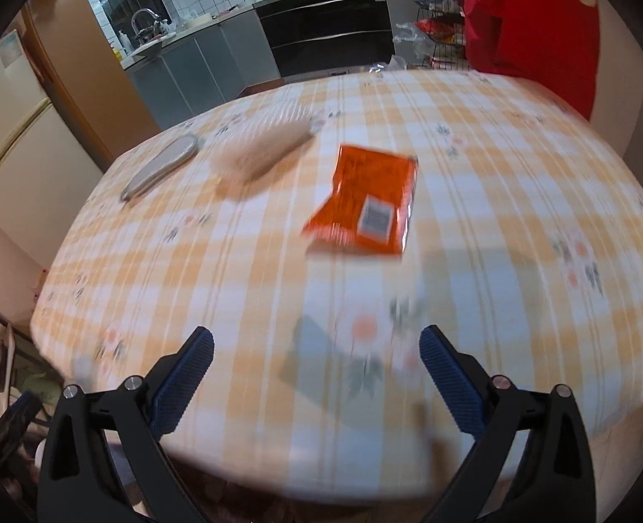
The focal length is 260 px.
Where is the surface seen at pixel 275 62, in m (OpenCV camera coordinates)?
(-0.354, -1.535, 1.538)

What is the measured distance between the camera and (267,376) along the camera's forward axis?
16.0 centimetres

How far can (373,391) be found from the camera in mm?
140

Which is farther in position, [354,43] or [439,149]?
[354,43]

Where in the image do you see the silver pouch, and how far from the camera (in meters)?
(162, 166), 0.342 meters

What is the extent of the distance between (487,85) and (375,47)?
158.9 centimetres

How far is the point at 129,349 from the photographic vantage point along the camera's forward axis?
0.638 feet

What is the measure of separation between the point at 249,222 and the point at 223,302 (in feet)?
0.270

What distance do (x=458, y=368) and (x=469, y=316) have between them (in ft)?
0.292

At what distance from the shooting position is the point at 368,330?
0.531 ft

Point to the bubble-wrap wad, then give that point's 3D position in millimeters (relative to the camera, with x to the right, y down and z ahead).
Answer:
(262, 153), at (-63, -115, 254)

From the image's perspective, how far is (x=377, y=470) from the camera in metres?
0.113

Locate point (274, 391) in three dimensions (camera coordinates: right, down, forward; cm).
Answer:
(-3.1, 8.6, 15.3)

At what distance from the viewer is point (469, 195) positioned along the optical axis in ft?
0.647

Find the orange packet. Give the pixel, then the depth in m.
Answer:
(370, 204), 0.203 m

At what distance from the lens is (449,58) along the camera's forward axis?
0.887 metres

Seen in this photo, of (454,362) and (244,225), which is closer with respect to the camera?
(454,362)

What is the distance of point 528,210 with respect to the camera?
17.4 cm

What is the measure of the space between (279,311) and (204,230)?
5.25 inches

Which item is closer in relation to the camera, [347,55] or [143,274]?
[143,274]
